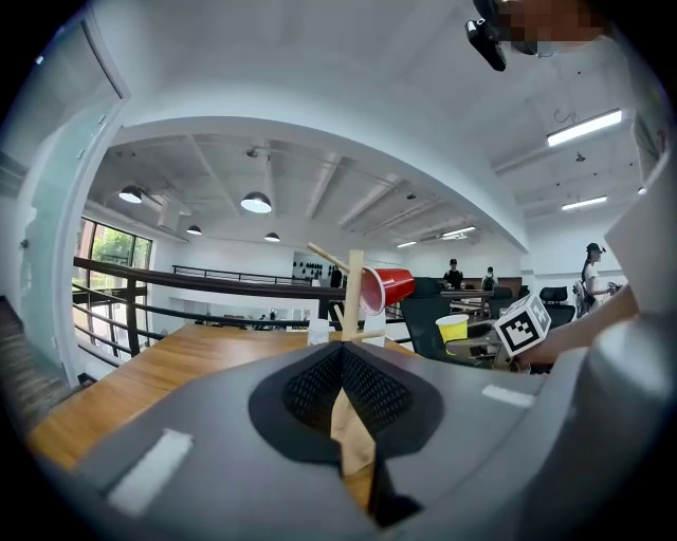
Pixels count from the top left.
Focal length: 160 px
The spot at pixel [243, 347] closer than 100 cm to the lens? yes
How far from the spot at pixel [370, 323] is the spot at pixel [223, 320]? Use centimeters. That's roughly 83.7 cm.
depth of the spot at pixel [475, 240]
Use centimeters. Roughly 477.0 cm from the viewpoint.
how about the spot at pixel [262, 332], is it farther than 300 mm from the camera yes
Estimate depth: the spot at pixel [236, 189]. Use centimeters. Its depth is about 404.0 cm.
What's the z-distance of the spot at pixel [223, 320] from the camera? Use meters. I'd say 0.789 m.
